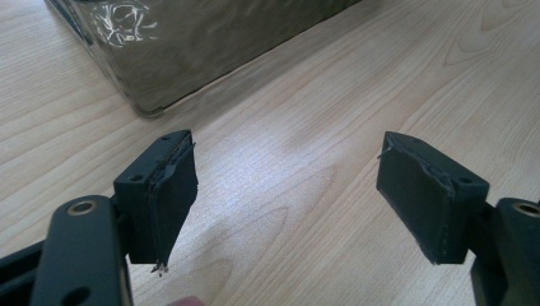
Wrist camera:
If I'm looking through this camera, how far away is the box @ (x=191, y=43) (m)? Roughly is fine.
approx. 0.15 metres

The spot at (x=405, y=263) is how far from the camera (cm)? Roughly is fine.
approx. 14 centimetres

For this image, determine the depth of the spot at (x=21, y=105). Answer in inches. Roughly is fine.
approx. 6 inches

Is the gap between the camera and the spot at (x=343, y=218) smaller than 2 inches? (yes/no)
no

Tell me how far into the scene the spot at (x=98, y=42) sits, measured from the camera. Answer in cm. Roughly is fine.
approx. 12 centimetres

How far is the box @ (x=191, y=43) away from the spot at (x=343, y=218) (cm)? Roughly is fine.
approx. 12 centimetres

